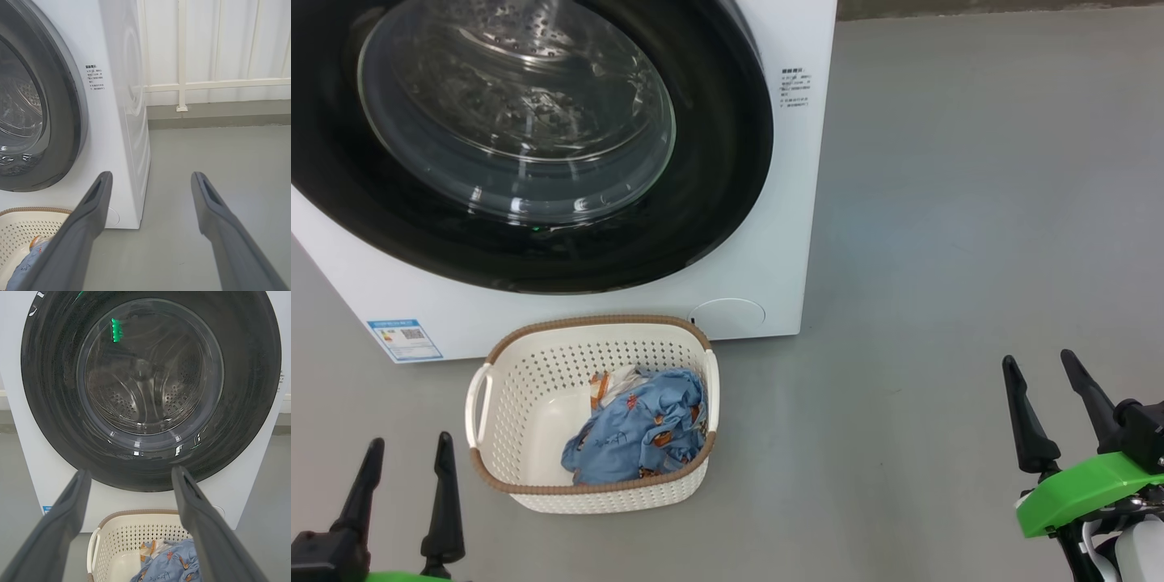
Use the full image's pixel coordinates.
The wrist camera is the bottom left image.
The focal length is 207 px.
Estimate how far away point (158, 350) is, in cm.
41.9
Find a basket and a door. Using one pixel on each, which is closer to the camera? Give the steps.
Basket: pixel (120, 537), depth ≈ 56.6 cm
Door: pixel (150, 374), depth ≈ 44.9 cm
Compare the depths: 44.9 < 56.6
Answer: door
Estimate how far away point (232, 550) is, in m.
0.065
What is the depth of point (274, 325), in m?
0.330
